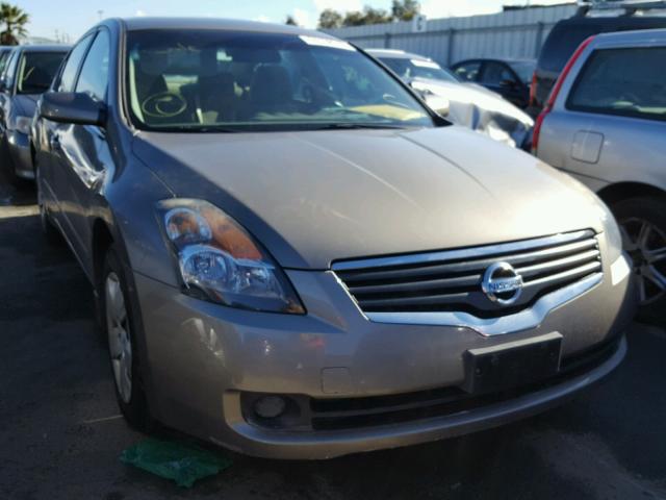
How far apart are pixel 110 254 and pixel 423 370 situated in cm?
133

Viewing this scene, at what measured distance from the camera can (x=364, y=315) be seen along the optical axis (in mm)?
2033

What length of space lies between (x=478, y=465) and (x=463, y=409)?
42 cm

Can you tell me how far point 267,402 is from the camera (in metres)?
2.10

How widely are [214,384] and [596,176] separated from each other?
288 centimetres

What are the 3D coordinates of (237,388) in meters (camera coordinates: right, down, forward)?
(-0.29, 0.41, 2.03)

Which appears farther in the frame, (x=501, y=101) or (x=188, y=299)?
(x=501, y=101)

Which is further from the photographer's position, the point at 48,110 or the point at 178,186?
the point at 48,110

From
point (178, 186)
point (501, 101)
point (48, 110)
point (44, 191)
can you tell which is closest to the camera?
point (178, 186)

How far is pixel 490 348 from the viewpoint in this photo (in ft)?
6.95

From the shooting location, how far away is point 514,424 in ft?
9.15

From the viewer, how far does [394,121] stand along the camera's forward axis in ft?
11.6

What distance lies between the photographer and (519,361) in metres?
2.17

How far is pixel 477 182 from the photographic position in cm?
262

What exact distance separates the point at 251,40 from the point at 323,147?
3.70 ft

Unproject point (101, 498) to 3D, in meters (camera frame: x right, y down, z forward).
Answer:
(-0.78, 0.84, 2.28)

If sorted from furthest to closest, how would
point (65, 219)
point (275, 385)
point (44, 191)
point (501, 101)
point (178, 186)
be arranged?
point (501, 101) → point (44, 191) → point (65, 219) → point (178, 186) → point (275, 385)

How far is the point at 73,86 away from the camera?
4.23 m

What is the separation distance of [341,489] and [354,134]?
1.57 metres

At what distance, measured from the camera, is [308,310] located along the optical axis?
2018 mm

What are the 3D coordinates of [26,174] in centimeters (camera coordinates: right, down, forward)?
(-322, -79, 711)

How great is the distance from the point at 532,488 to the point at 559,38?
19.7ft

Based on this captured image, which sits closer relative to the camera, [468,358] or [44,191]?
[468,358]
